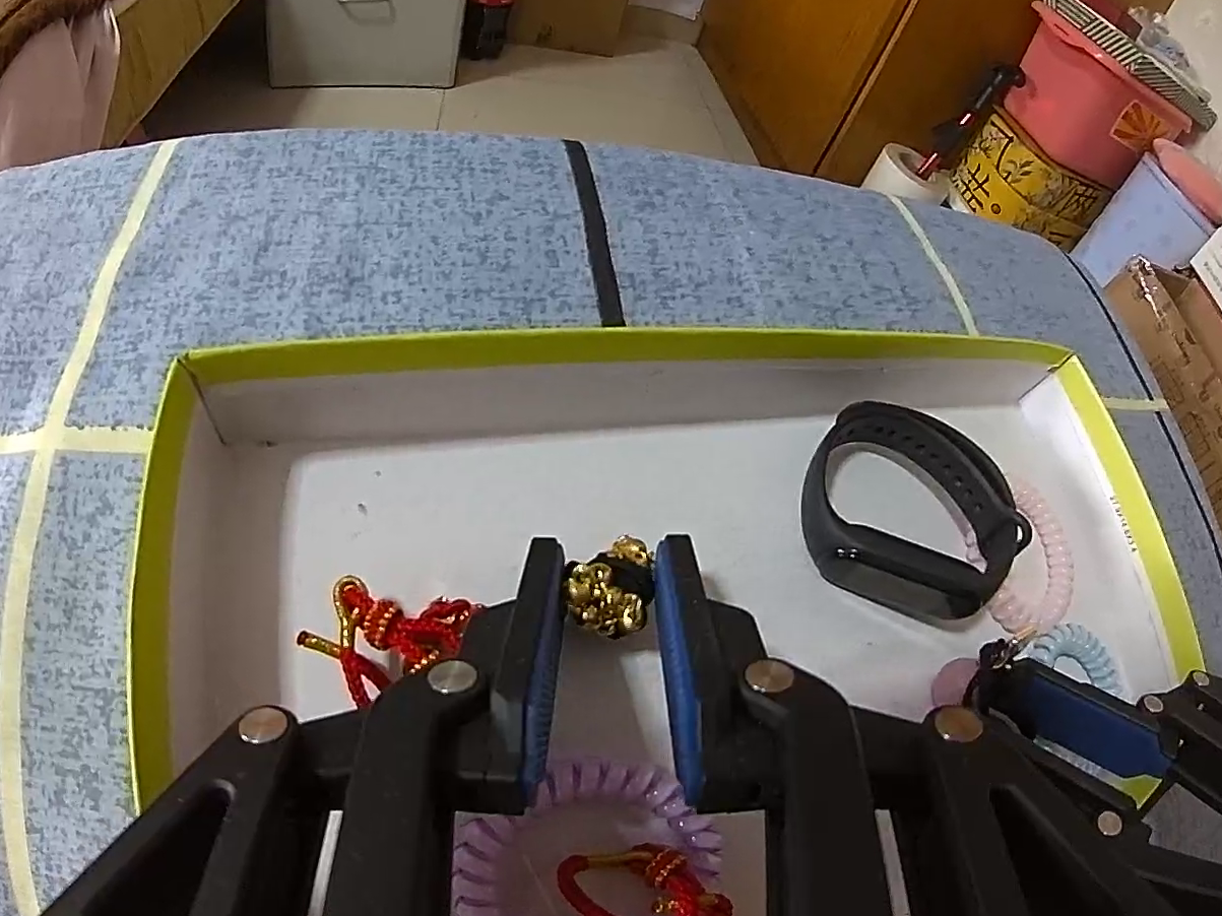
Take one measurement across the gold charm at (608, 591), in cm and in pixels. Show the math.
Actual span ≈ 1.9 cm
Edge pixels: (608, 547), (608, 638)
Span in pixels = 638 − 547 = 91 px
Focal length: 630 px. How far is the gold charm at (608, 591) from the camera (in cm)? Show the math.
Distance from the camera = focal length × actual span ÷ span in pixels = 630 × 1.9 ÷ 91 = 13.2 cm
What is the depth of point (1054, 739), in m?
0.114
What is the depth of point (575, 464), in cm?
14.8
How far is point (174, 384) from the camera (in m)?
0.101
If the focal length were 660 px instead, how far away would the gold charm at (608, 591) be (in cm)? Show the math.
Distance from the camera = focal length × actual span ÷ span in pixels = 660 × 1.9 ÷ 91 = 13.8 cm
